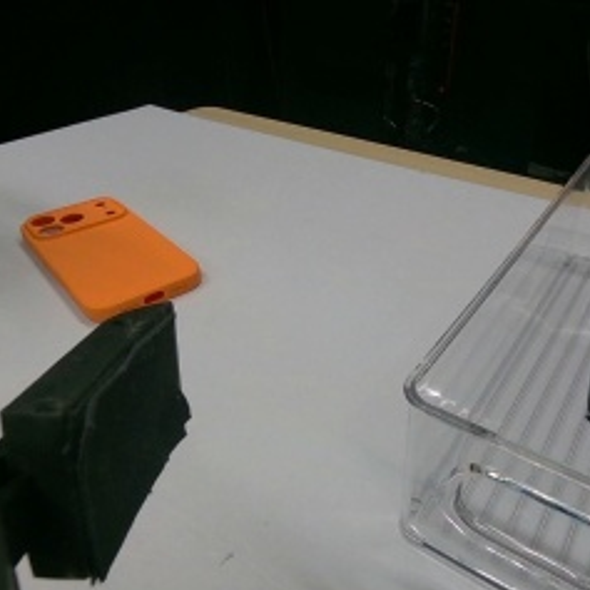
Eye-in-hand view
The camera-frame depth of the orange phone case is 0.350 m.
